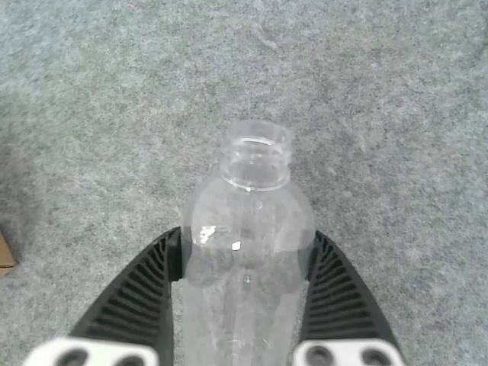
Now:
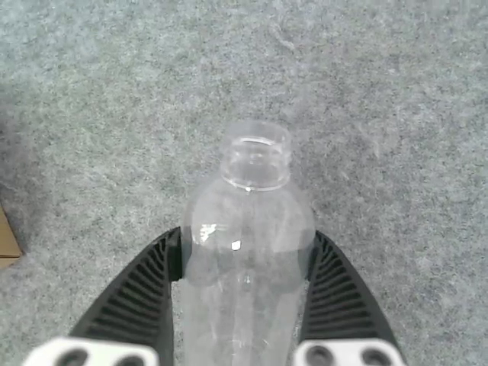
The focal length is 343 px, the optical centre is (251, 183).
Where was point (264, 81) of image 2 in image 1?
[248, 81]
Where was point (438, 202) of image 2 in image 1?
[426, 193]
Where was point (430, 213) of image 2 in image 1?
[418, 204]
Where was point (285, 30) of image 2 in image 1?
[267, 30]
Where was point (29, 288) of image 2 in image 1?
[25, 297]
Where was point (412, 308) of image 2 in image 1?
[404, 299]
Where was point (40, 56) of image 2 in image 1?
[27, 67]
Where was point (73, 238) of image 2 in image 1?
[67, 245]
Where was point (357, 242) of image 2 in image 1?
[347, 237]
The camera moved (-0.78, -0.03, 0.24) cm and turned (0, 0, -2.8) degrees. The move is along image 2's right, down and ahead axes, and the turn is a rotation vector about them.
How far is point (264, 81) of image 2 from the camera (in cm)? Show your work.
Same point in image 1: (248, 81)
Lens distortion: small
Without the rotation = (248, 81) rotated by (0, 0, 2.8) degrees = (253, 81)
Parallax in x = 253 - 264 = -11 px
Pixels from centre = 253 - 251 = 2 px
Depth = (focal length * move right - pixels from centre * move ahead) / parallax = (343 * (-0.78) - 2 * 0.24) / (-11) = (-267.54 - 0.48) / (-11) = -268.02 / (-11) = 24.4 cm
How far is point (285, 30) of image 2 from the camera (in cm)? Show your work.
Same point in image 1: (267, 30)
Lens distortion: small
Without the rotation = (267, 30) rotated by (0, 0, 2.8) degrees = (274, 31)
Parallax in x = 274 - 285 = -11 px
Pixels from centre = 274 - 251 = 23 px
Depth = (focal length * move right - pixels from centre * move ahead) / parallax = (343 * (-0.78) - 23 * 0.24) / (-11) = (-267.54 - 5.52) / (-11) = -273.06 / (-11) = 24.8 cm
